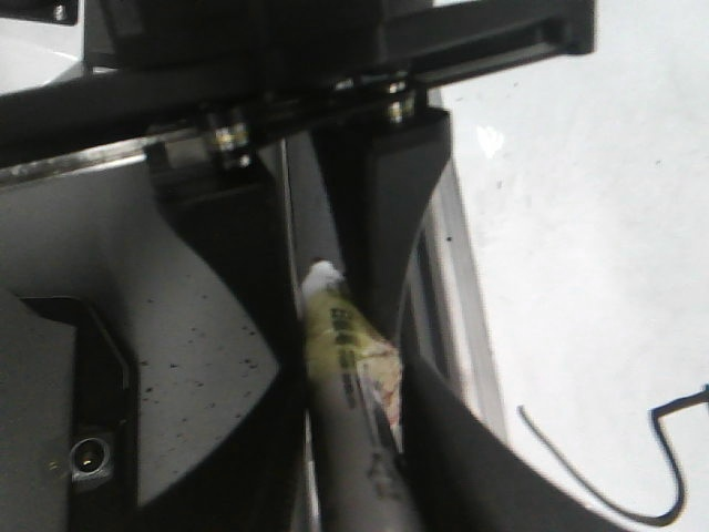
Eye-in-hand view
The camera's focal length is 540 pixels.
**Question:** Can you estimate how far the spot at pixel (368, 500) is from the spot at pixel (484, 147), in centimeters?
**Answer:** My estimate is 26.6cm.

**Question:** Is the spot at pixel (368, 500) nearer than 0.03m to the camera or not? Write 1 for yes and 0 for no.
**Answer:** 0

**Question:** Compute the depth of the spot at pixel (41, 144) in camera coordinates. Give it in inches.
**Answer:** Around 3.9in.

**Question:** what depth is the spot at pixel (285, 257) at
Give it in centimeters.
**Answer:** About 13.2cm from the camera.

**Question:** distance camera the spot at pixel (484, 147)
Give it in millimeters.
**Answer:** Estimated at 316mm.

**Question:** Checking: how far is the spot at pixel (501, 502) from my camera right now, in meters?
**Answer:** Maybe 0.066m.

